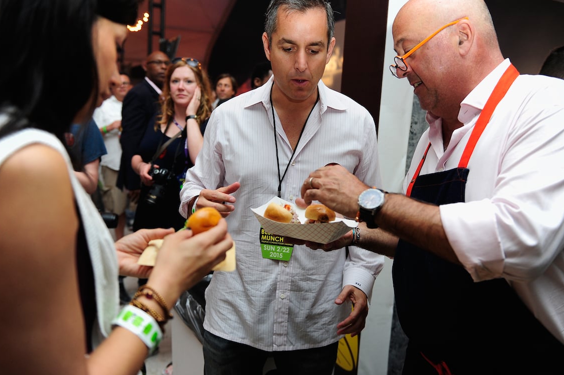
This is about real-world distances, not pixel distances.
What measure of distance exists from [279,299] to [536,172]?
3.64 feet

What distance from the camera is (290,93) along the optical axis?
190cm

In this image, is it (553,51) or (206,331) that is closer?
(206,331)

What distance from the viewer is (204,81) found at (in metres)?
3.68

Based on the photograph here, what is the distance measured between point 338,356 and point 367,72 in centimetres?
182

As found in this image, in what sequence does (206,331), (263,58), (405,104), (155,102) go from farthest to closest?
(263,58) → (155,102) → (405,104) → (206,331)

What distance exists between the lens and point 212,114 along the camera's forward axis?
2040mm

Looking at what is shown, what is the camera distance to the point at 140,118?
3.92 metres

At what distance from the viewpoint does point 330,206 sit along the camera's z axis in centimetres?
147

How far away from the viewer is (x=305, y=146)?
1.89m

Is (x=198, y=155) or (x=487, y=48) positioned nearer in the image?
(x=487, y=48)

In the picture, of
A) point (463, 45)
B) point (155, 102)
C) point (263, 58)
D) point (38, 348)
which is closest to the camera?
point (38, 348)

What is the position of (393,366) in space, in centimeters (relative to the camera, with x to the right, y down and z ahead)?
(70, 112, 270)

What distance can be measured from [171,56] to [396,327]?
15.8ft

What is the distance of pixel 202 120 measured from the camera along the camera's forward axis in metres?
3.46

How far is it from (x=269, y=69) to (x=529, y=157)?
336 centimetres

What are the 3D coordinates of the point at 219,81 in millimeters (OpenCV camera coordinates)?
(-824, -1404, 5711)

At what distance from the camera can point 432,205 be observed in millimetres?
1270

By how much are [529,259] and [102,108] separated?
5.30 m

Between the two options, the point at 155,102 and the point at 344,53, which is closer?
the point at 344,53

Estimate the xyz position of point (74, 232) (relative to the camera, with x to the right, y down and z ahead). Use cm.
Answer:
(-38, 8, 80)

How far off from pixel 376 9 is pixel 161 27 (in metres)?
7.30

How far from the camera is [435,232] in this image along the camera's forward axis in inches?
48.4
